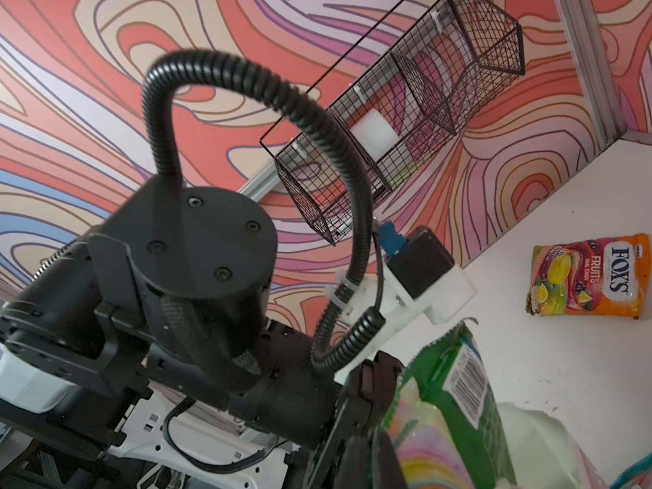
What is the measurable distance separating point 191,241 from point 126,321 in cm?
5.7

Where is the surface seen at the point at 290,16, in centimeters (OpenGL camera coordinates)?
(-4.9, 31.7, -54.0)

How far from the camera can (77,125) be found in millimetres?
570

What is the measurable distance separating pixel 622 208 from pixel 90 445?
77.8 centimetres

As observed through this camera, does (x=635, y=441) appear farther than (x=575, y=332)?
No

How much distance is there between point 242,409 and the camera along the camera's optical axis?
201 millimetres

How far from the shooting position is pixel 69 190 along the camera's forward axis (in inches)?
23.85

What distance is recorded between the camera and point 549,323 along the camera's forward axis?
484mm

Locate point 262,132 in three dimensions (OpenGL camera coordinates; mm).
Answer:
(-101, 172, -601)

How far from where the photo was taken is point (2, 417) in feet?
1.151

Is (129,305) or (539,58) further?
(539,58)

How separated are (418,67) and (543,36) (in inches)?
9.79

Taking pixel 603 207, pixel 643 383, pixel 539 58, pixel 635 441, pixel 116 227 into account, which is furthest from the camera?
pixel 539 58

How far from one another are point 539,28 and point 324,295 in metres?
0.609

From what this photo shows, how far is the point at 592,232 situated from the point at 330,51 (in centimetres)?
50.3

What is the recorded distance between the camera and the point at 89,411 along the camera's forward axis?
15.15 inches

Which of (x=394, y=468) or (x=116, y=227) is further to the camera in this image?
(x=116, y=227)

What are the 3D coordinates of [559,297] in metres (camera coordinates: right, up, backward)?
(0.338, -0.072, -0.468)

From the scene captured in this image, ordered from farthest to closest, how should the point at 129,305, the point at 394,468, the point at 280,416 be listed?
the point at 280,416 > the point at 129,305 > the point at 394,468

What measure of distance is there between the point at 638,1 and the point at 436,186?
1.284 feet

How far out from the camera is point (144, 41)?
535mm

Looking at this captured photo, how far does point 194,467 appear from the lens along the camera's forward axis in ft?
1.385

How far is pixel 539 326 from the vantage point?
492 millimetres
